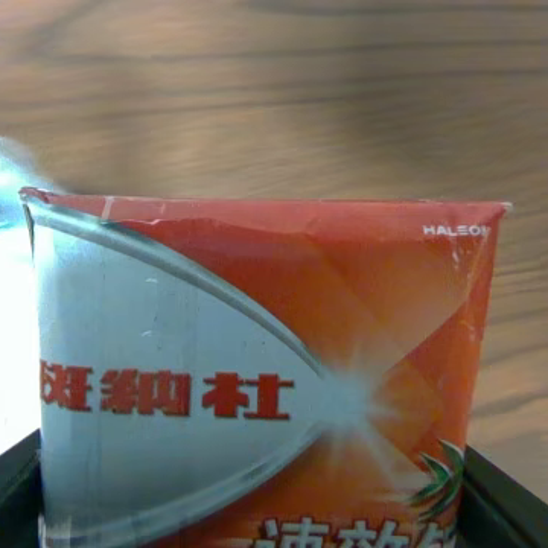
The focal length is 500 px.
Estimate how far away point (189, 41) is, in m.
0.283
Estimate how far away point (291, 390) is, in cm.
6.4
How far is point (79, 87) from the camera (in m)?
0.292
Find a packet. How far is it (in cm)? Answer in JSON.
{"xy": [264, 326], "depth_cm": 6.3}
